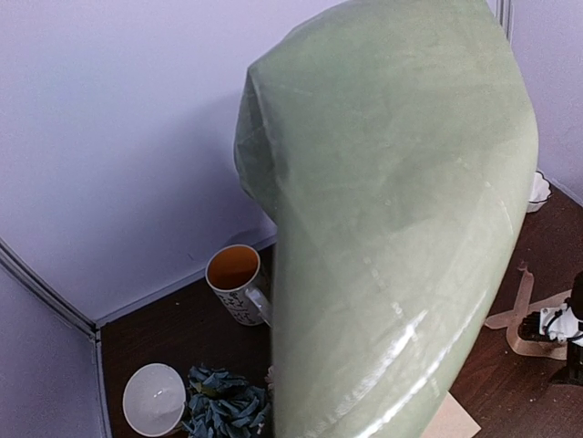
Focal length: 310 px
**Question:** Relative to point (40, 164), how far back does point (539, 78) sit?
**Answer:** ~18.7cm.

**Question:** Let me know the depth of point (106, 419).
**Answer:** ~41.0cm.

**Question:** How far do you reckon point (106, 419) is from point (49, 100)?
**Answer:** ~54.1cm.

**Question:** Please compute the straight-line distance between point (131, 93) and point (539, 78).
**Answer:** ~88.2cm.

**Question:** Now determine: point (545, 292) or point (189, 415), which is farther from the camera?
**Answer:** Point (545, 292).

**Question:** Estimate the distance between the camera and point (49, 100).
**Answer:** ~31.1cm.

**Question:** Distance from camera to point (131, 93): does it exceed 90cm?
**Answer:** No.

